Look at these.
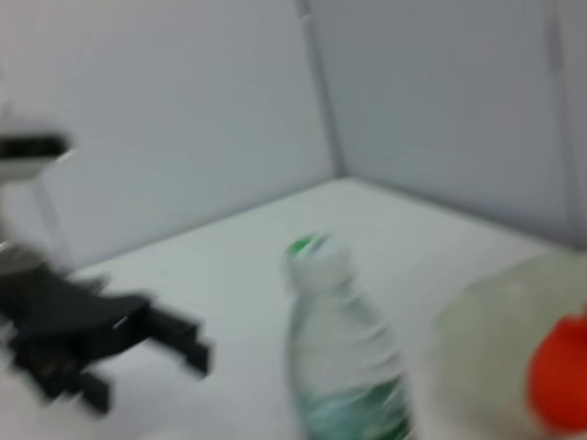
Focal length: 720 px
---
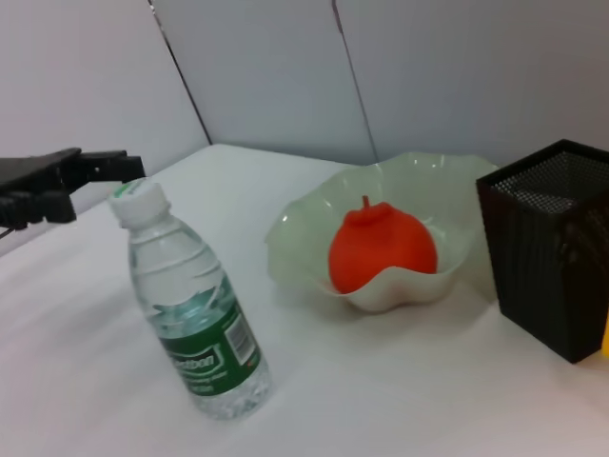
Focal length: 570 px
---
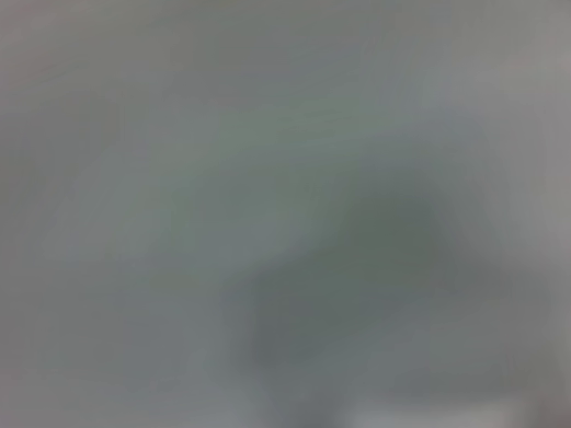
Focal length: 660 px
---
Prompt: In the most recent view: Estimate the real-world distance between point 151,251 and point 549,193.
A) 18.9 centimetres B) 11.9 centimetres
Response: B

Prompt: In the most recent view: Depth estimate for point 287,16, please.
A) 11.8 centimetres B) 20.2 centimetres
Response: B

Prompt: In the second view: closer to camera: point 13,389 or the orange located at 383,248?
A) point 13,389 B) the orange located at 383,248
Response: B

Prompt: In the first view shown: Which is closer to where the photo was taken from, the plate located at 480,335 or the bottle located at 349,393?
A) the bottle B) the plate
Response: A

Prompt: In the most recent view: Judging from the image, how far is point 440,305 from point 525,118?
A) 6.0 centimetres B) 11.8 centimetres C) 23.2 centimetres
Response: A

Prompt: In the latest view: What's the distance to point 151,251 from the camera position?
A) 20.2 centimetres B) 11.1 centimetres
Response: A

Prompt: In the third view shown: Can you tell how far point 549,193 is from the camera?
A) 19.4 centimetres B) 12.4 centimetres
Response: A

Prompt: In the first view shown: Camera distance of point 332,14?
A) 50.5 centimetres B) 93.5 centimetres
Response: B

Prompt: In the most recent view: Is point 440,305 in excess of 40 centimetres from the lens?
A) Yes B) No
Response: B

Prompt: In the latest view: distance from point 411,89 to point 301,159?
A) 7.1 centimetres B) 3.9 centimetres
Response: B

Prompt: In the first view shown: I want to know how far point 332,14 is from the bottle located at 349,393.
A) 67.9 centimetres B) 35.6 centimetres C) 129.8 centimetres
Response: A

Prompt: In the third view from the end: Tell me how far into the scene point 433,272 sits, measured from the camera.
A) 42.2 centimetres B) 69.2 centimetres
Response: B

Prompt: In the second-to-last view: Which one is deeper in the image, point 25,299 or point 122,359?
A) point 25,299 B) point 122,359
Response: A

